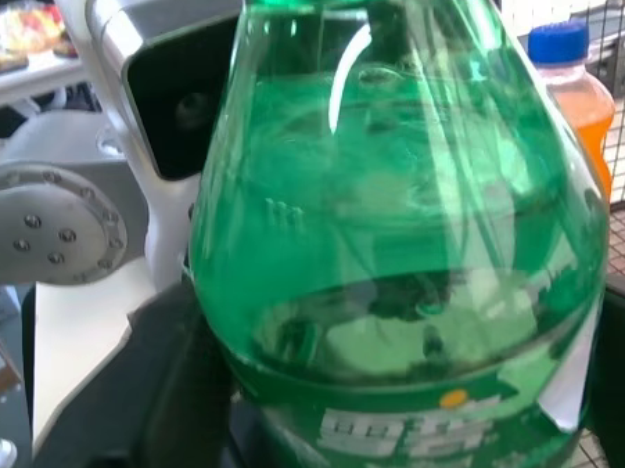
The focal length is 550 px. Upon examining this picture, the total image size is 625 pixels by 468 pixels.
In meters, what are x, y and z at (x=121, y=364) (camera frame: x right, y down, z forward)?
(-0.023, 0.016, 0.069)

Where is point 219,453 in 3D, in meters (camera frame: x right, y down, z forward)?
(-0.013, 0.032, 0.080)

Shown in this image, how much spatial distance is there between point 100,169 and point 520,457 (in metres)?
0.168

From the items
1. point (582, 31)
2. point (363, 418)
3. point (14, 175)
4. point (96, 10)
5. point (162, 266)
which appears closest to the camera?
point (363, 418)

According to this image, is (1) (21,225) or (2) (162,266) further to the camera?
(1) (21,225)

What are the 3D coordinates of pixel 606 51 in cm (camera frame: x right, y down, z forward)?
(30.1, -18.7, 54.1)

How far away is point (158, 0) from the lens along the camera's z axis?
0.101 meters

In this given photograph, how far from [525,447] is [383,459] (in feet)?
0.062

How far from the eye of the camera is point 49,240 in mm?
210

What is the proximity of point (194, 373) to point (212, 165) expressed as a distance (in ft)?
0.088

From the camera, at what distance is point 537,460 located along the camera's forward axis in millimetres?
70

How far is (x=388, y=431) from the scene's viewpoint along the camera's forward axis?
0.064m

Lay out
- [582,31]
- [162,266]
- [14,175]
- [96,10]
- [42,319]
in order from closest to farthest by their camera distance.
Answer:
[96,10] < [162,266] < [14,175] < [582,31] < [42,319]

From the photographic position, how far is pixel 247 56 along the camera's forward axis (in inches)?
2.76

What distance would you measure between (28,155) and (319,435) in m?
0.173

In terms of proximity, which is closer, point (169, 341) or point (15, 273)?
point (169, 341)

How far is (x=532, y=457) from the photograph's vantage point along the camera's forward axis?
70mm

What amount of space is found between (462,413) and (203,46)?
78 mm

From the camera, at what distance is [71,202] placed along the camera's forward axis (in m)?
0.198

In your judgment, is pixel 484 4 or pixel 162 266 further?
pixel 162 266

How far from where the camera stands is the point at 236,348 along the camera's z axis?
68mm

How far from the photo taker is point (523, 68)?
0.067 meters

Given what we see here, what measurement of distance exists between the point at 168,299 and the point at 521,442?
52mm
